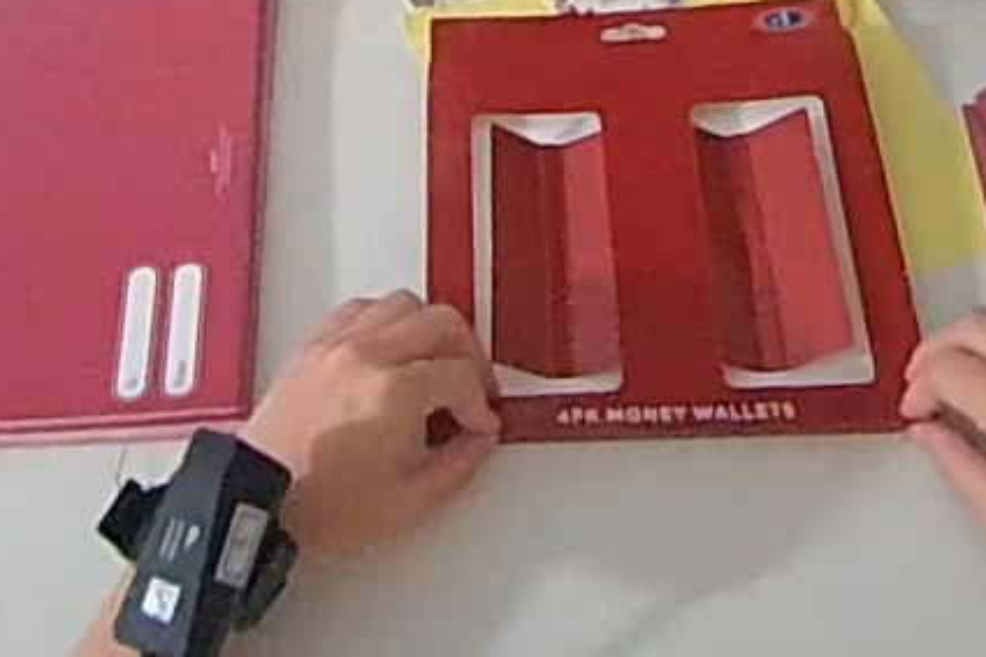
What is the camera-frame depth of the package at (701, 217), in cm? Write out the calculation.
Opposite edges: (424, 236), (900, 236)
Actual size across the view: about 20.7 cm
Size in the image = 900 - 424 = 476 px
Focal length: about 1300 px
Depth = focal length * actual size / size in the image = 1300 * 20.7 / 476 = 56.5 cm
